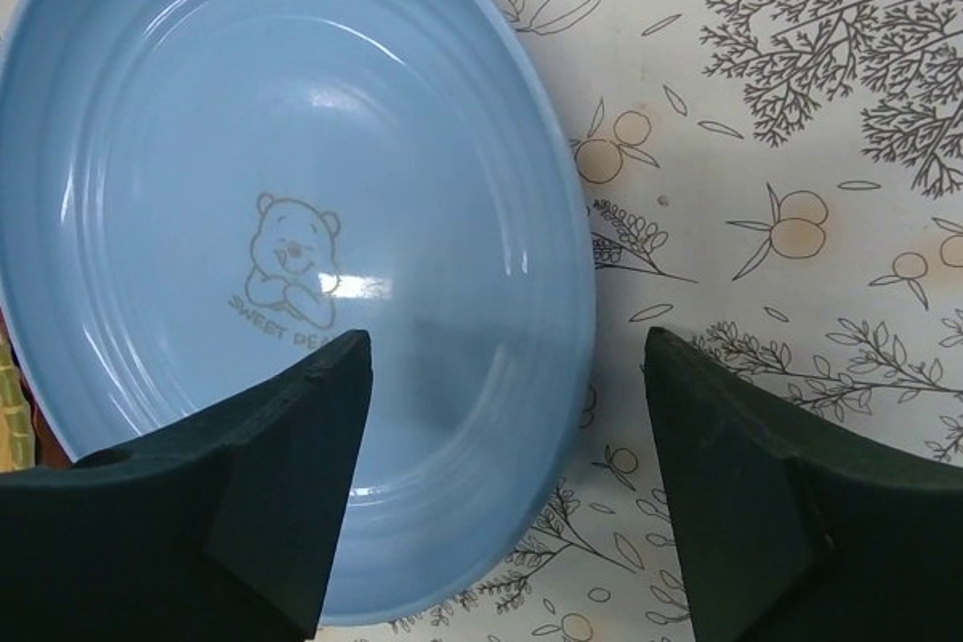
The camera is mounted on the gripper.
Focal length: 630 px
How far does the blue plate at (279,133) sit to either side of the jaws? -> Just about 6.7 centimetres left.
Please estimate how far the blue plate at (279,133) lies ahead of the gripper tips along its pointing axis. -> Approximately 6.6 centimetres.
